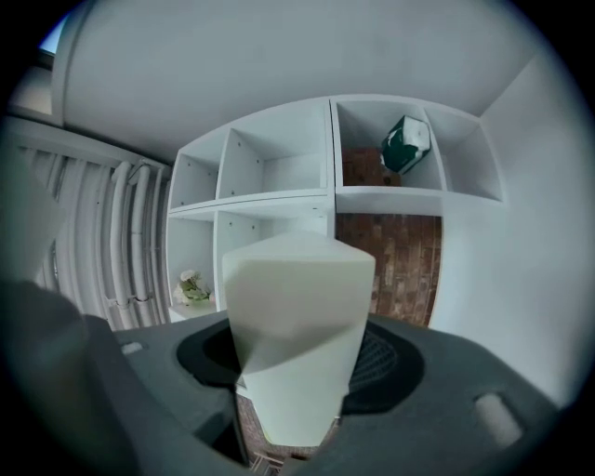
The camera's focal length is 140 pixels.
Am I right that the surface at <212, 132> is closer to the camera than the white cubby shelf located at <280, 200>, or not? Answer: No.
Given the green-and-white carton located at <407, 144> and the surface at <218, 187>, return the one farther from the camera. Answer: It would be the surface at <218, 187>.
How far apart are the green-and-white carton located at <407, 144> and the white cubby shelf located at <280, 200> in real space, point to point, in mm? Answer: About 348 mm apart.
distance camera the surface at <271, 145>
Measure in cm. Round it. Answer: 50 cm from the camera.
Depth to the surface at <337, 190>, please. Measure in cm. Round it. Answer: It's 29 cm away.
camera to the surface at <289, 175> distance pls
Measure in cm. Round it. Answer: I'd estimate 58 cm.
